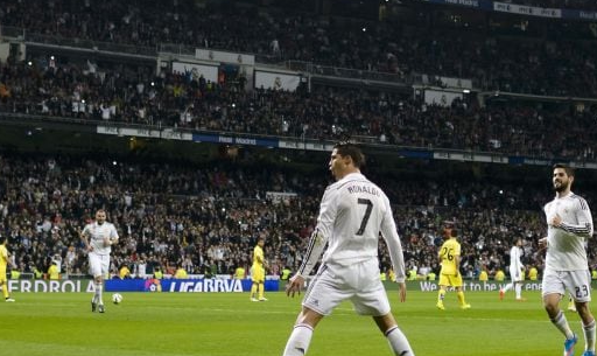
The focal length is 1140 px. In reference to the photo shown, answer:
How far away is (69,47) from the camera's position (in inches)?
2581

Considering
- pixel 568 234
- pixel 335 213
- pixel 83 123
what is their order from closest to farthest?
pixel 335 213, pixel 568 234, pixel 83 123

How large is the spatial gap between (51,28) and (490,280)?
29131mm

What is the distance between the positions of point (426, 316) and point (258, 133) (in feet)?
125

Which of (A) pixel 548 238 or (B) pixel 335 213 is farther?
(A) pixel 548 238

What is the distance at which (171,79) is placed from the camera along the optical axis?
68.5m

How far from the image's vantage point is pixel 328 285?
11.6m

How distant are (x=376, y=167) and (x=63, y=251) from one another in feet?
96.4

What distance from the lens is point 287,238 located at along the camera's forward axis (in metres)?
63.8

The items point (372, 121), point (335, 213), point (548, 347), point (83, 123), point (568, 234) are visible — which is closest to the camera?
point (335, 213)

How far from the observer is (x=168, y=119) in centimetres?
6532

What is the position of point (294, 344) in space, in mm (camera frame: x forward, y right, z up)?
(11436, -42, -1660)

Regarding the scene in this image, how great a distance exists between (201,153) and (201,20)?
9.40m

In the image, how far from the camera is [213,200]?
64.8m

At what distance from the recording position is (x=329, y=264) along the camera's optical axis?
11.7 m

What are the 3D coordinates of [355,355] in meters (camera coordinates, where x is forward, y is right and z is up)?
(17.63, 0.86, -2.71)

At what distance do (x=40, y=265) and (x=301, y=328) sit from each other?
41.6 m

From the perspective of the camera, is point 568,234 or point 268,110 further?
point 268,110

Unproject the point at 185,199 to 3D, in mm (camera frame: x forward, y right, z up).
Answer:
(63692, -6277, -1173)

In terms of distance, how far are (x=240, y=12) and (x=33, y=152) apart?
69.5 feet

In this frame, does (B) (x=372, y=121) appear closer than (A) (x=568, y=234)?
No

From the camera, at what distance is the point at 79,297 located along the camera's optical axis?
142 ft

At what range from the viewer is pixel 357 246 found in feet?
38.4
